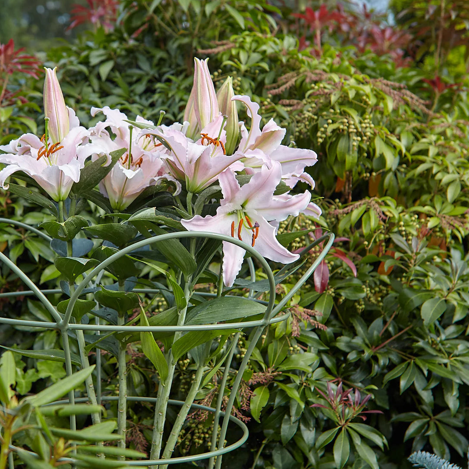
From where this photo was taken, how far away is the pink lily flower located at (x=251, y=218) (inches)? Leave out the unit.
30.5

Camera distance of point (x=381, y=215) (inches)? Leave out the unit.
51.1

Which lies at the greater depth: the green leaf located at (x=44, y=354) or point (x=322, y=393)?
point (x=322, y=393)

